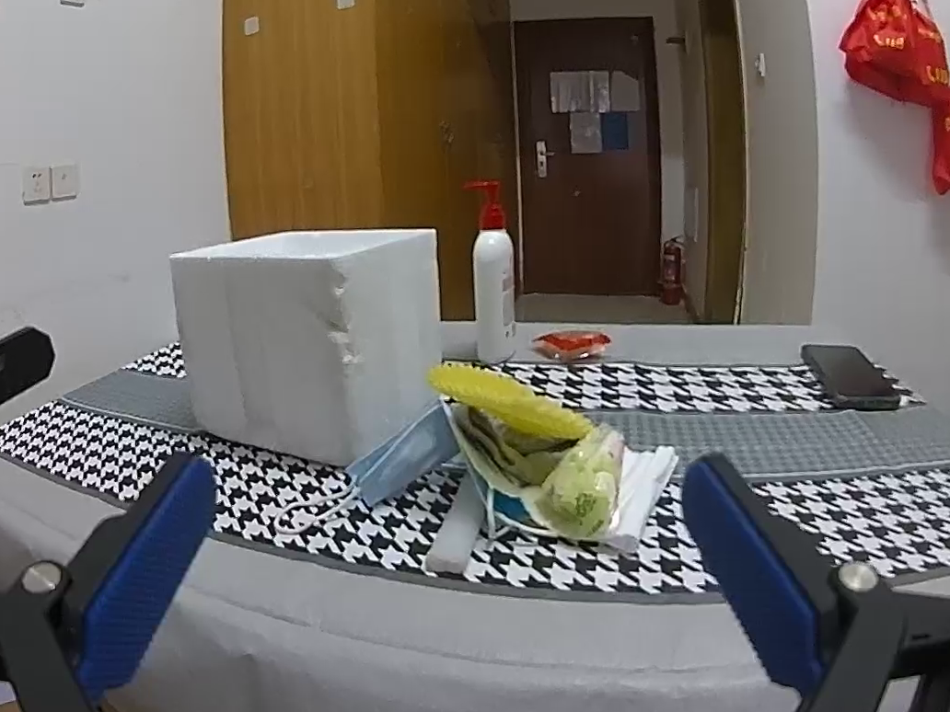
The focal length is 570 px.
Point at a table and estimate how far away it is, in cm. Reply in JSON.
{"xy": [539, 681], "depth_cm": 20.5}
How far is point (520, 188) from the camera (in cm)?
409.2
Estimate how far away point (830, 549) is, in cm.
25.2
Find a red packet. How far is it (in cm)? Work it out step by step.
Position in the image: (572, 345)
Opposite edges: (533, 346), (607, 346)
Span in the image = 607 - 533 = 74 px
Real span: about 8.7 cm
Depth = focal length * real span / span in the image = 570 * 8.7 / 74 = 67.0 cm
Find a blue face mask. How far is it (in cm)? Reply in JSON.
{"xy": [403, 457], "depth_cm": 36.6}
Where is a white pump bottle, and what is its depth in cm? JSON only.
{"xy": [495, 281], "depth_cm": 60.5}
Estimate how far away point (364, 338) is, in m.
0.408
